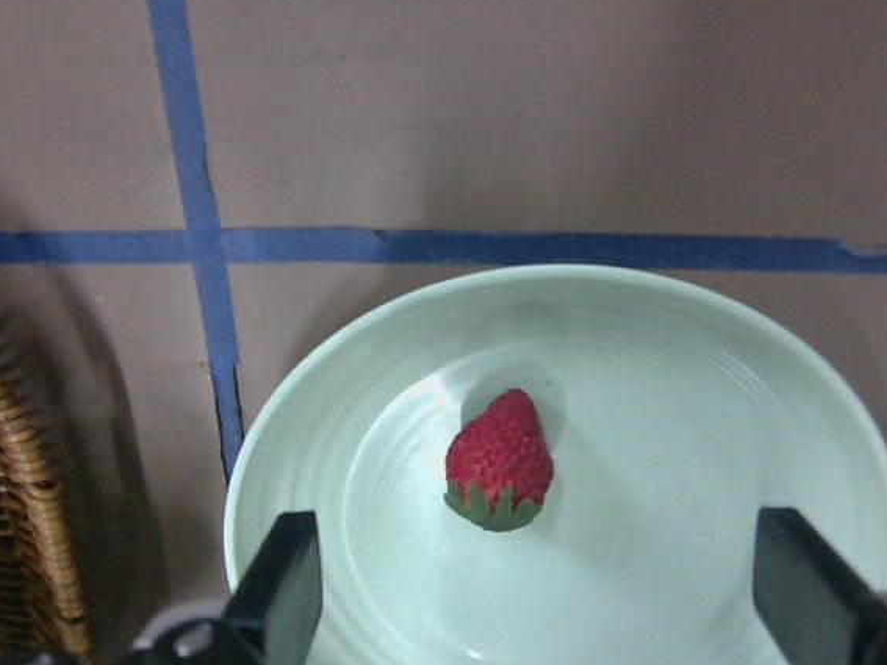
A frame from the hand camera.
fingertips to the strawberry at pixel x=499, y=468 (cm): left by 0.8, up by 0.1, forward by 3.4
